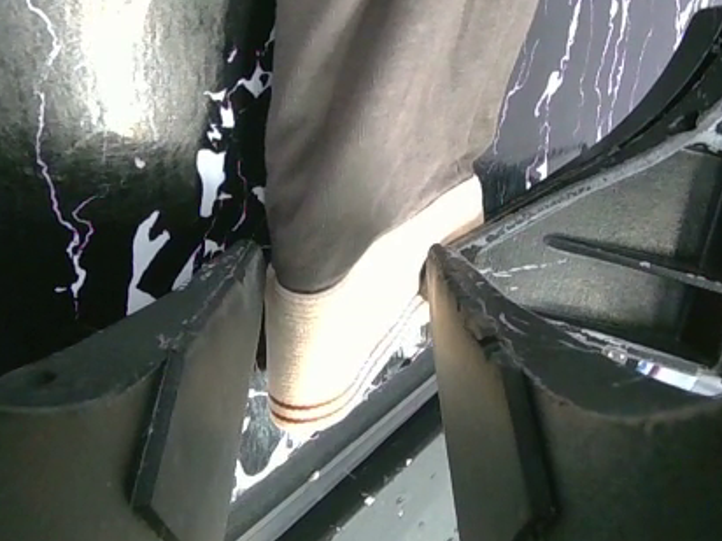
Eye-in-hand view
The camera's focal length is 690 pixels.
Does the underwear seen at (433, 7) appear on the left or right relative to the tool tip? Right.
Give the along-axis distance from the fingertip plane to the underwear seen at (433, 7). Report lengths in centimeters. 3.3 cm.
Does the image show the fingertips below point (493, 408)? No.
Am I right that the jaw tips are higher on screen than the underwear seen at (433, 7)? No.
